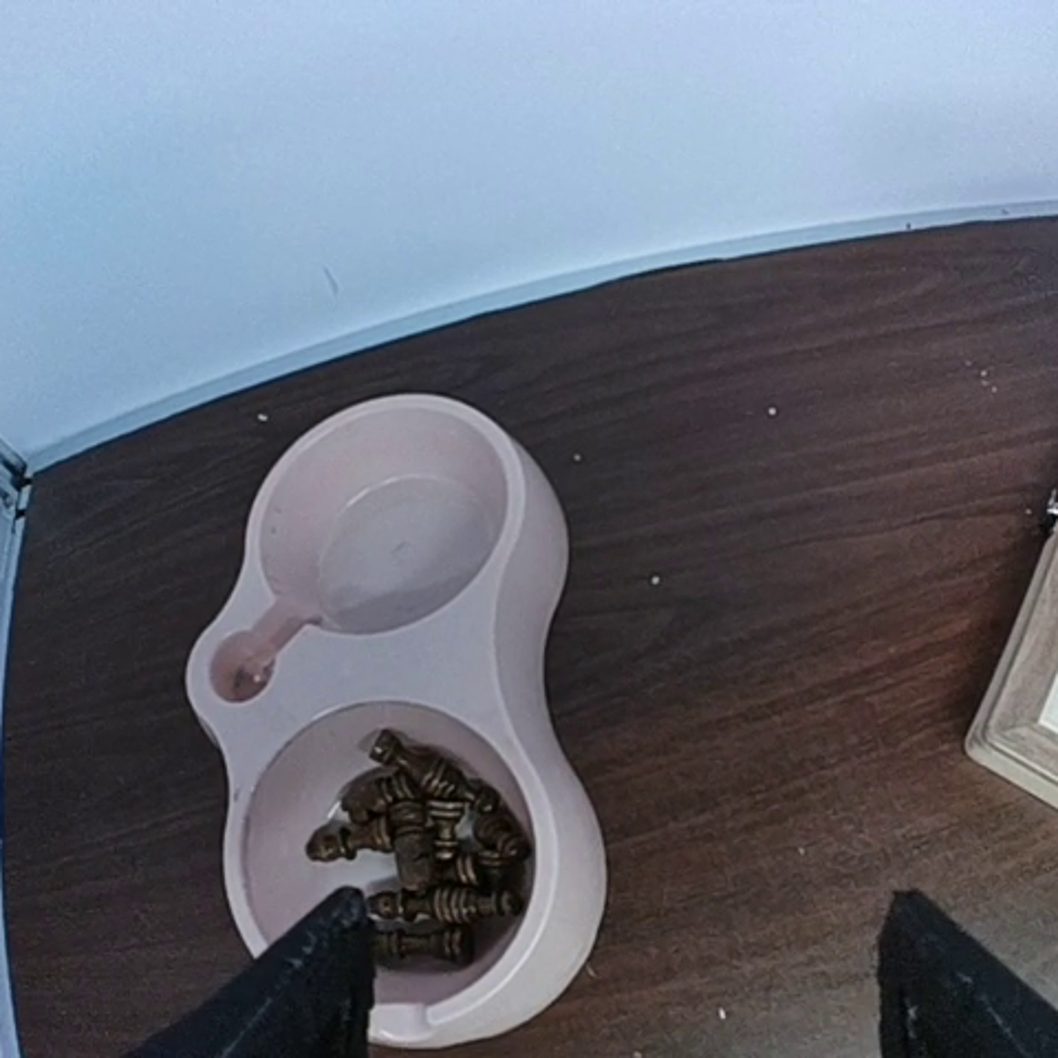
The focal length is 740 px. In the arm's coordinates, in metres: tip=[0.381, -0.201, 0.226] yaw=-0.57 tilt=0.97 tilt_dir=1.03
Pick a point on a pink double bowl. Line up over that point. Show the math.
Pink double bowl: at (393, 600)
Spot straight below the gripper: (655, 950)
Gap right in the picture ≈ -0.124 m
Gap up in the picture ≈ 0.157 m
Picture right, in the arm's axes = (cos(yaw), sin(yaw)) = (cos(-0.57), sin(-0.57)) = (0.842, -0.540)
Picture up, in the arm's axes = (-sin(yaw), cos(yaw)) = (0.540, 0.842)
Move = gap right × picture right + gap up × picture up = -0.124 × (0.842, -0.540) + 0.157 × (0.540, 0.842) = (-0.020, 0.199) m
Target = tip + move = (0.381, -0.201) + (-0.020, 0.199) = (0.361, -0.002) m
Length of the move = √((-0.020)² + 0.199²) = 0.200 m
Lined up before moving (within 0.02 m)? 0.200 ≥ 0.02, so no
